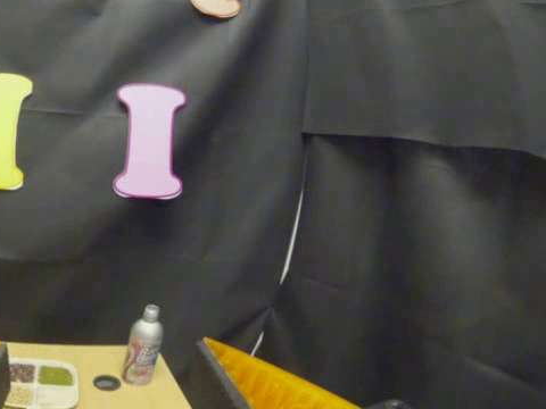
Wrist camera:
**Question:** At what distance from the camera does the bottle seen at column 143, row 344 appear (centimetres)? Just the number.
**Answer:** 55.3

**Question:** Need the closer of point column 146, row 244 and point column 255, row 193 to the camera.
**Answer:** point column 146, row 244

**Question:** Say the depth of point column 51, row 261. (Unit: centimetres) Just the number.
**Answer:** 66.4

